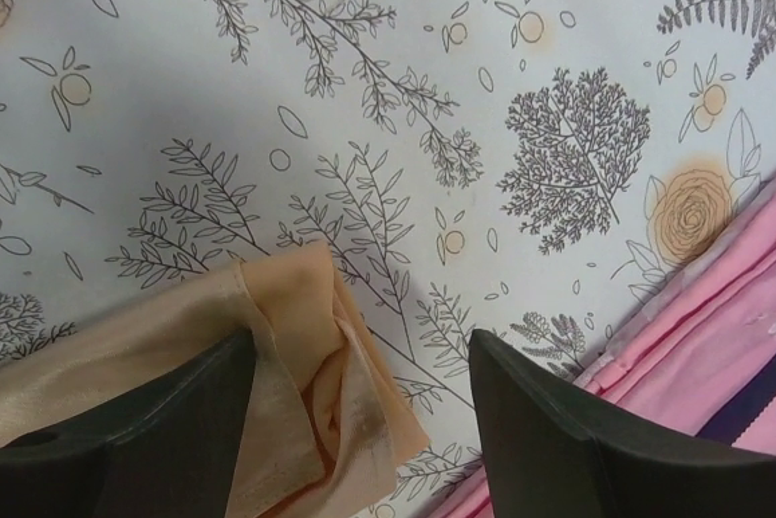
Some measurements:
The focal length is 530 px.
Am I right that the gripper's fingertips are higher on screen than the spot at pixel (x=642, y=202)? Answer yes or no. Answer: No
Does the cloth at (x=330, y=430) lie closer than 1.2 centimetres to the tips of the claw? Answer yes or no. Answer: No
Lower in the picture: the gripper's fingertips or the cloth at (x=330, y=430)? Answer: The cloth at (x=330, y=430)
